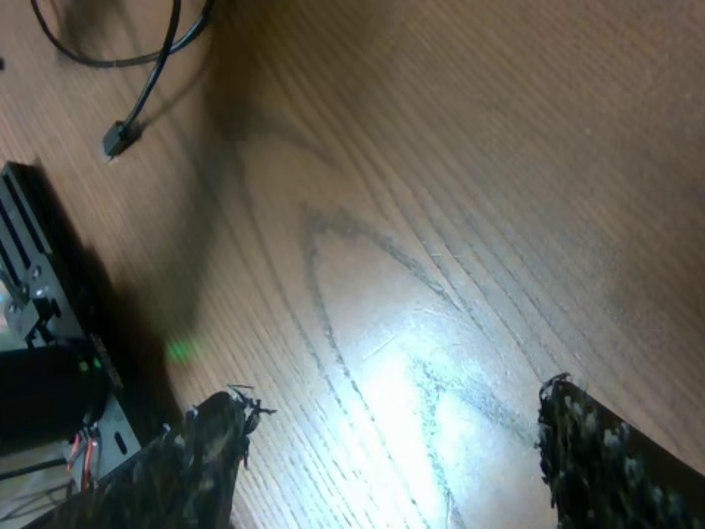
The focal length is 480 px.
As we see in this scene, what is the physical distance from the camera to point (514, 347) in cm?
21.8

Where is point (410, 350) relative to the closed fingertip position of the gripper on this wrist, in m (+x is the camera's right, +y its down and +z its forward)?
(0.024, 0.010, 0.150)

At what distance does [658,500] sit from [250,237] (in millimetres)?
267

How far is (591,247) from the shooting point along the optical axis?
204 millimetres

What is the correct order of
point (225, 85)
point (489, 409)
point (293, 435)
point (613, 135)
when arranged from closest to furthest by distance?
1. point (613, 135)
2. point (489, 409)
3. point (293, 435)
4. point (225, 85)

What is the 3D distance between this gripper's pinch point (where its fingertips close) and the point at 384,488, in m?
0.175

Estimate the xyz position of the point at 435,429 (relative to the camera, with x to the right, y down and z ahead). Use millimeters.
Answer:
(42, 83, 236)

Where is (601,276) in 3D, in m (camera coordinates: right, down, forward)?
(0.109, 0.005, 0.201)

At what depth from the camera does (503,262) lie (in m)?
0.223

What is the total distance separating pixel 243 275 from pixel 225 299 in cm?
2.0

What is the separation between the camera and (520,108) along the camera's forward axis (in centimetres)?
22.1

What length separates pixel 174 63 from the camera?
0.340 metres

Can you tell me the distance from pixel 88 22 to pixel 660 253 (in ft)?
1.432

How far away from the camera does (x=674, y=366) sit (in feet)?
0.612

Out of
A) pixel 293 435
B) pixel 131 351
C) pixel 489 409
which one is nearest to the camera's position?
pixel 489 409

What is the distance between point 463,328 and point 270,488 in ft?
0.503

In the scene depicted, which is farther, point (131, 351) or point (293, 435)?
point (131, 351)

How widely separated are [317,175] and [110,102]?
0.204 m

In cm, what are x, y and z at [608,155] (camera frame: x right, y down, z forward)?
(11.3, -4.8, 20.2)

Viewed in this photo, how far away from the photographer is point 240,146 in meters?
0.307

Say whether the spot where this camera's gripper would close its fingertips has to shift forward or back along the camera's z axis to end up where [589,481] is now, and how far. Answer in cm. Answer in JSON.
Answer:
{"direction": "back", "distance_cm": 1.8}

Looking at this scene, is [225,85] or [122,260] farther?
[122,260]

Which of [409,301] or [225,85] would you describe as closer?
[409,301]

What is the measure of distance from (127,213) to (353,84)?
199 mm

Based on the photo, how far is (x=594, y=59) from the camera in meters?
0.206

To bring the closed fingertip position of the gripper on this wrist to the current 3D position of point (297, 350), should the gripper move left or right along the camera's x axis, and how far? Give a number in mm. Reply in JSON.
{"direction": "left", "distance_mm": 37}

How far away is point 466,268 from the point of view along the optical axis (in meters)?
0.231
